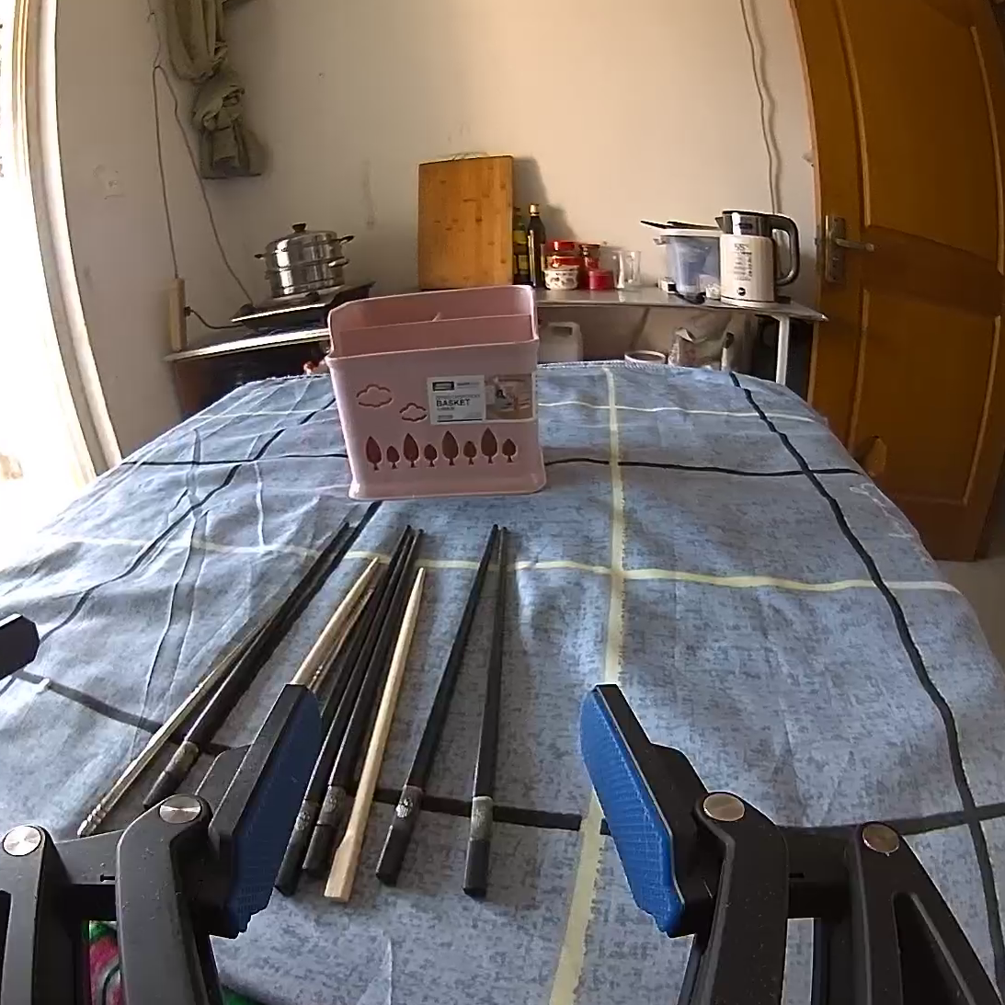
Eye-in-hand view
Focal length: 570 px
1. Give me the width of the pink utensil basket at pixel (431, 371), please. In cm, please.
~13.9 centimeters
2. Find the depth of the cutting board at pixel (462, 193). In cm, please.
~149.9 centimeters
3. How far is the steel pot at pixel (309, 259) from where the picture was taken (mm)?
~1467 millimeters
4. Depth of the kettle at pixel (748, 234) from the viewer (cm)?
~103.0 centimeters
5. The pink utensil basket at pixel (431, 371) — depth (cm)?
~36.8 centimeters
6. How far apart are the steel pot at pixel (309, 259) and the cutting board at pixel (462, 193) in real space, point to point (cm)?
~51.9 centimeters
